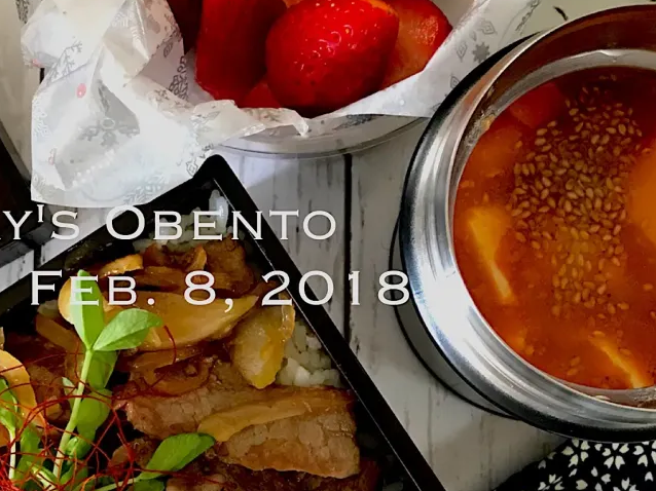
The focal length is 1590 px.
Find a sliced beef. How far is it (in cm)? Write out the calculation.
Location: (256, 442)
Edges: (116, 397), (355, 444)
Apparent span = sqrt((355 - 116)^2 + (444 - 397)^2) = 244 px
Actual span: about 5.5 cm
Distance = focal length * actual span / apparent span = 1590 * 5.5 / 244 = 35.8 cm
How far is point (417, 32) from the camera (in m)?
0.38
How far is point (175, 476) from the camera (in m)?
0.35
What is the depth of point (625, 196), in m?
0.36
